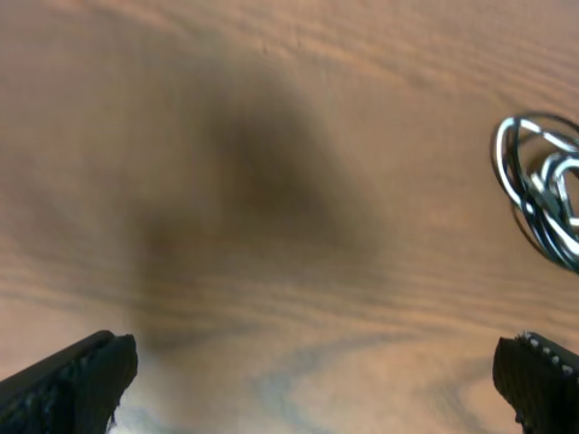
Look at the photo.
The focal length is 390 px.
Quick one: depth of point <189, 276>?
Approximately 8.9 inches.

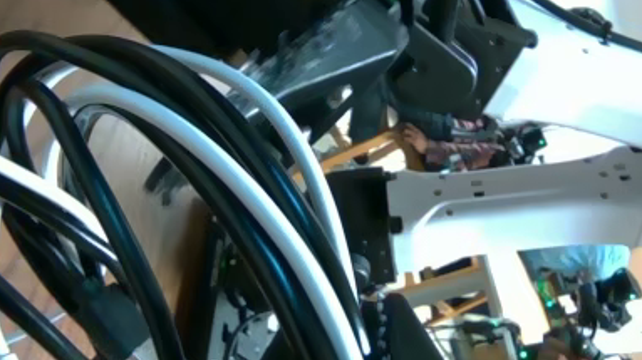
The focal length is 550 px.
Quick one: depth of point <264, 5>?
Approximately 6.6 inches.

